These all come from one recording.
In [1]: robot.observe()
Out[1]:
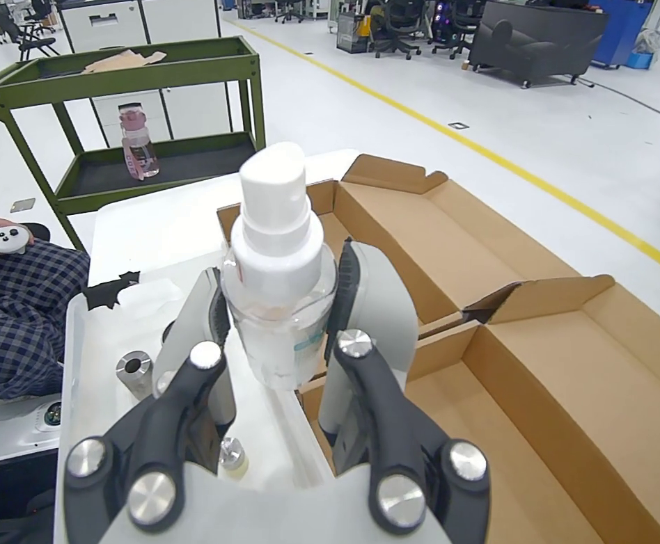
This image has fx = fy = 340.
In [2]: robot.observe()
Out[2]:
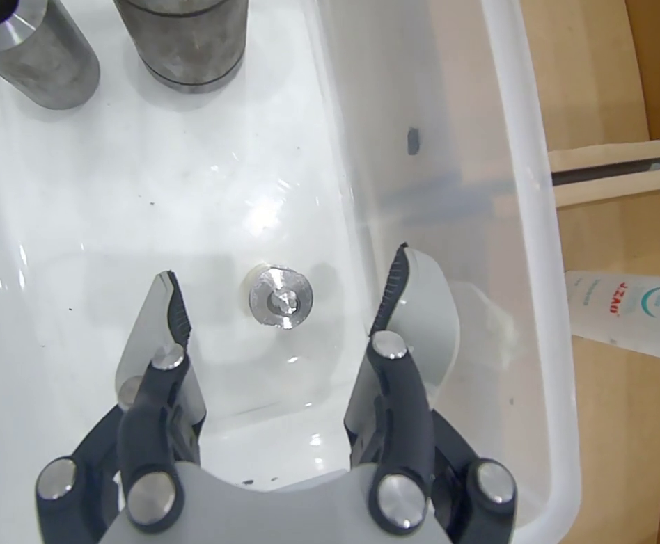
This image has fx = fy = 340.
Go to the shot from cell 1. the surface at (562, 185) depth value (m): 1.83
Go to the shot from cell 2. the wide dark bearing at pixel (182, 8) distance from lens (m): 0.10
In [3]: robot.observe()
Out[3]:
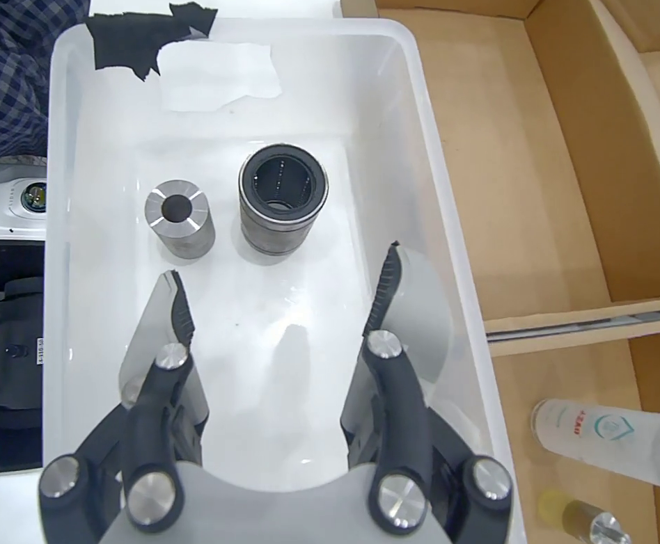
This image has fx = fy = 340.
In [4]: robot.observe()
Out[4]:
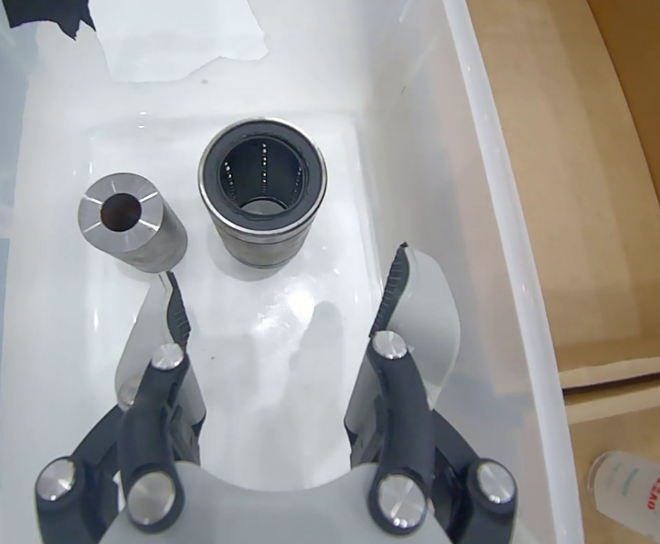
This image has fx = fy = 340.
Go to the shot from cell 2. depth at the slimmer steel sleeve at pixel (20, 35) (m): 0.09
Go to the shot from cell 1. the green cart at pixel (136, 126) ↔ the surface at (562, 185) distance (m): 2.03
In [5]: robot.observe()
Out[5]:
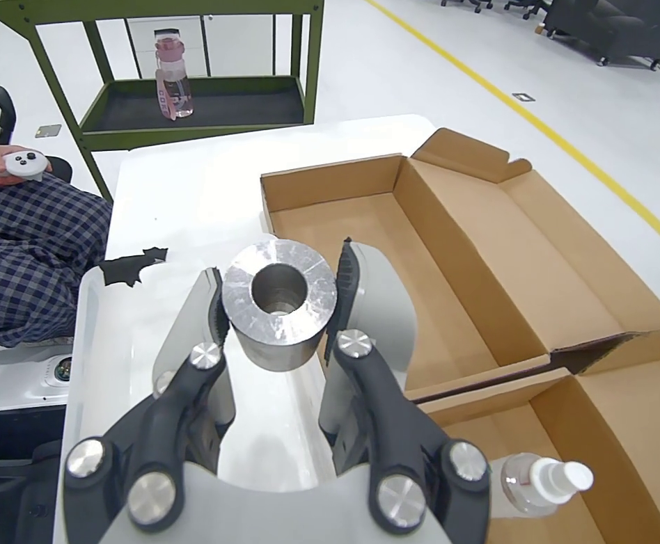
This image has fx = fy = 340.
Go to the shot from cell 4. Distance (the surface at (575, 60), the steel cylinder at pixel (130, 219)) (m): 0.33
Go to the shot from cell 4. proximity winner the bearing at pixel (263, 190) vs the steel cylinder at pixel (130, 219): steel cylinder
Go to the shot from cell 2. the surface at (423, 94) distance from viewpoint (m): 0.12
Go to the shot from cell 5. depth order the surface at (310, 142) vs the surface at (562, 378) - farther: surface at (310, 142)
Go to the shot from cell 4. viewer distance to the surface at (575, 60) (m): 0.26
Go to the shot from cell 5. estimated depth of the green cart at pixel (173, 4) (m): 0.61
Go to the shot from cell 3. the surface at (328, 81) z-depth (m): 0.22
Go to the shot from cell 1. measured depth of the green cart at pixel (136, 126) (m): 0.97
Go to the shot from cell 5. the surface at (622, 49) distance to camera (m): 2.36
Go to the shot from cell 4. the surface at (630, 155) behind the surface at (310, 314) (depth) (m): 0.06
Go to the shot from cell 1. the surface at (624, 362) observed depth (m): 0.40
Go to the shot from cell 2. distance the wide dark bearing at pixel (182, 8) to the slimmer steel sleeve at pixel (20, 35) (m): 0.06
